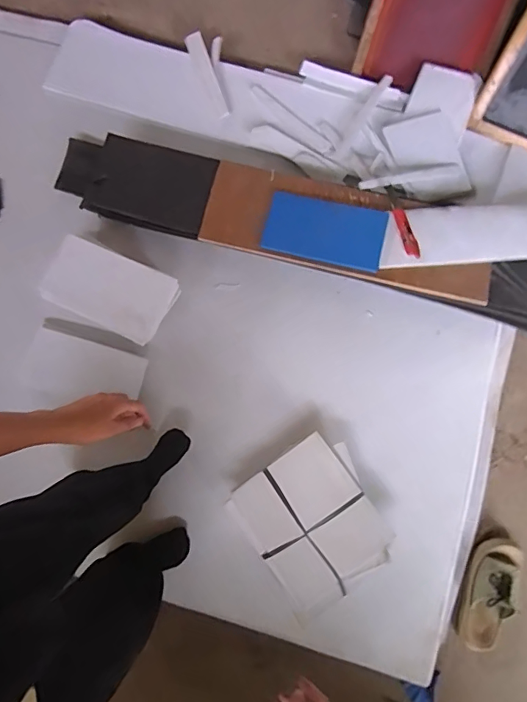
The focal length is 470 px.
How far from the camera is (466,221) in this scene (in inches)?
43.58

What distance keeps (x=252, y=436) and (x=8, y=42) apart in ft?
4.35

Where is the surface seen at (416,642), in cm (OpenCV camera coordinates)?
(33.3, 63.3, 105.2)

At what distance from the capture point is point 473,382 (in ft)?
3.72

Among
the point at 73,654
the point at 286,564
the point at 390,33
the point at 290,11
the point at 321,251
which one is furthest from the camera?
the point at 290,11

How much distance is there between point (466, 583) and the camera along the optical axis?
3.547ft

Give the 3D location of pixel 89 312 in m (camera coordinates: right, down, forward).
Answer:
(-0.401, -0.090, 1.065)

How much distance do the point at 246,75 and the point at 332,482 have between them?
3.656ft

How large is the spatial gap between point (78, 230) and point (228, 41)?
29.63 inches

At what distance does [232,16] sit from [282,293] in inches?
37.55

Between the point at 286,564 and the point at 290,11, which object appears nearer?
the point at 286,564

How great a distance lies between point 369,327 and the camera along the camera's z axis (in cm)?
119.1

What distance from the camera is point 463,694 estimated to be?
1.19m

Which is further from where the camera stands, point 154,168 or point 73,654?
point 154,168

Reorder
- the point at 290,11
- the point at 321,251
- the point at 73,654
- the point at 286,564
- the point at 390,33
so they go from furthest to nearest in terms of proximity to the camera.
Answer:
the point at 290,11
the point at 390,33
the point at 321,251
the point at 286,564
the point at 73,654

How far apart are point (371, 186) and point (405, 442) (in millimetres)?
637

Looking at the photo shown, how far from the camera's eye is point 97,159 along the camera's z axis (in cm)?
117.6

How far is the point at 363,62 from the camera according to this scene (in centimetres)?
130.1

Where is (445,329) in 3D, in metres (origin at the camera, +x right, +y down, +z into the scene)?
(0.451, -0.055, 1.163)

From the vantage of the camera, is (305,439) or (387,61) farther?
(387,61)

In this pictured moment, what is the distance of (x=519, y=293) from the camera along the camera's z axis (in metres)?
1.10

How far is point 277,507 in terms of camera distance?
3.432 feet

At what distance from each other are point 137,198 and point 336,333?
0.62 metres
